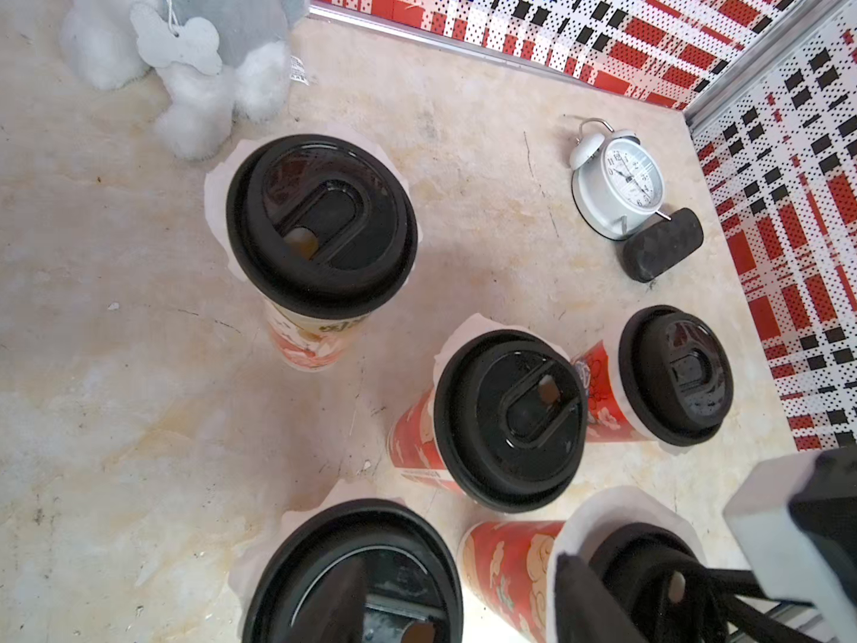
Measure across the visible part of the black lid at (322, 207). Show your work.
Physical span ≈ 8.1 cm
Edge pixels: (322, 136), (322, 318)
Span in pixels = 318 − 136 = 182 px
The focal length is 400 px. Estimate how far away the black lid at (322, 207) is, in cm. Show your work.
Distance from the camera = focal length × physical span ÷ span in pixels = 400 × 8.1 ÷ 182 = 17.8 cm
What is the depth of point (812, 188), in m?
0.61
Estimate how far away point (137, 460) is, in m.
0.28
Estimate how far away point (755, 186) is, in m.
0.69
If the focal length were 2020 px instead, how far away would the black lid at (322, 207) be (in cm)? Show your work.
Distance from the camera = focal length × physical span ÷ span in pixels = 2020 × 8.1 ÷ 182 = 89.9 cm
